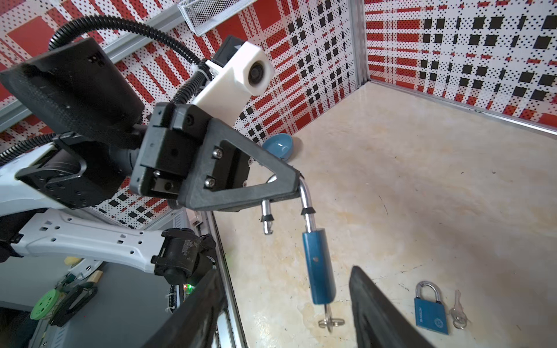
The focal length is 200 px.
how much left or right till im lined up with the padlock
Give it in m. Return JSON. Count right as positive.
=> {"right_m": 0.222}
What is the forward (approach-axis) distance from the jaw tips to the padlock, in m? Return JSON.
=> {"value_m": 0.106}
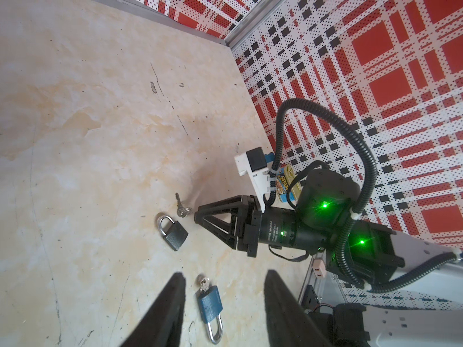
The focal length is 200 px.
how much left or right till im lined up with the larger black padlock
Give it in m. Return JSON. Positive means right.
=> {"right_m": -0.071}
What is the forward (approach-axis) distance from the jaw tips to the larger black padlock, in m? Return JSON.
=> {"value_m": 0.162}
